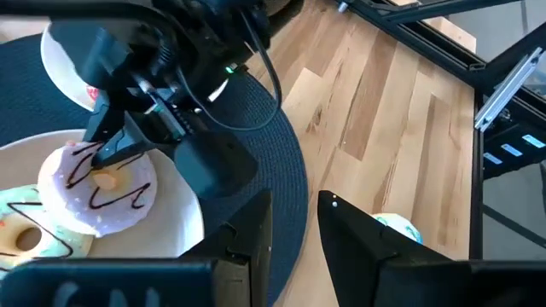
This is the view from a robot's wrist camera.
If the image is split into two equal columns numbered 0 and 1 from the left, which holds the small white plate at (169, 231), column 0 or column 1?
column 0
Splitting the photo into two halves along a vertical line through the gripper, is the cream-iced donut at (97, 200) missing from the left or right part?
right
